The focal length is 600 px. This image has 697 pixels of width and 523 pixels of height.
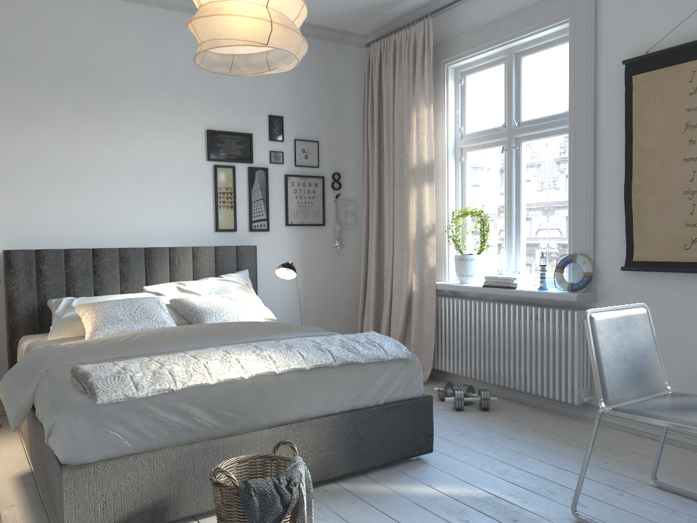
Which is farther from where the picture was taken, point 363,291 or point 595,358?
point 363,291

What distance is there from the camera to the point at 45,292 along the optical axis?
382 cm

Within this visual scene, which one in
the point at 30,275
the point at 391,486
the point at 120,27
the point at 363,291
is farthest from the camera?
the point at 363,291

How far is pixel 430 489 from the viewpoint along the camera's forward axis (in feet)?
8.51

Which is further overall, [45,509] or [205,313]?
[205,313]

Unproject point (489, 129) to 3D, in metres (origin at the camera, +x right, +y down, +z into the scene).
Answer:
(1.00, -1.01, 4.27)

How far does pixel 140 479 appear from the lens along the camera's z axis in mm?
2175

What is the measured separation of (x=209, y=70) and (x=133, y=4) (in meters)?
2.90

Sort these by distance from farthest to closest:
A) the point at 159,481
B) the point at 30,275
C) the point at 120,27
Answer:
the point at 120,27
the point at 30,275
the point at 159,481

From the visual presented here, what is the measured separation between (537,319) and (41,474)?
2.79 meters

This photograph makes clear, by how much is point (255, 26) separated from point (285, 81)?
3.43 m

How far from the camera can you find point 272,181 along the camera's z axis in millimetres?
4830

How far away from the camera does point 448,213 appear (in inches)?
178

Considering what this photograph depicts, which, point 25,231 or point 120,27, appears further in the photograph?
point 120,27

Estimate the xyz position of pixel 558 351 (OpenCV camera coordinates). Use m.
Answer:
(1.24, 0.47, 3.57)

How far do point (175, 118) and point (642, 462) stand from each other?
12.0ft

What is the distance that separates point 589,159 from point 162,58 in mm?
2980

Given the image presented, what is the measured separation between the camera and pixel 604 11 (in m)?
3.39

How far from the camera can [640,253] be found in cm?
324

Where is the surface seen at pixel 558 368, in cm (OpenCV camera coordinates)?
(124, 57, 357)

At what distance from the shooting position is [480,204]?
14.5ft

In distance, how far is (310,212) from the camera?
16.5ft

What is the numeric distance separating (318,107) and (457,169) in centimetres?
133
